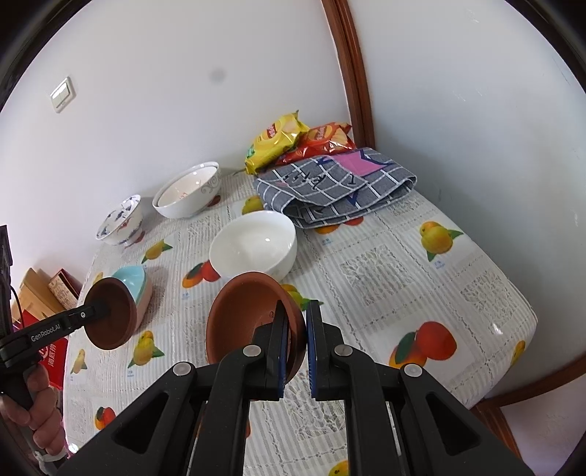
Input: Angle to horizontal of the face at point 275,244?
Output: ~49 degrees
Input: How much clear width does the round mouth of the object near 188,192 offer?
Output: ~18.3 cm
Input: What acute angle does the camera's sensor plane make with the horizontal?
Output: ~47 degrees
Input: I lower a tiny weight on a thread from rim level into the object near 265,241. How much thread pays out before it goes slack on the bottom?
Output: ~4.8 cm
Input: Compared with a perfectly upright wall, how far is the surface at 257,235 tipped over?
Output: ~46 degrees
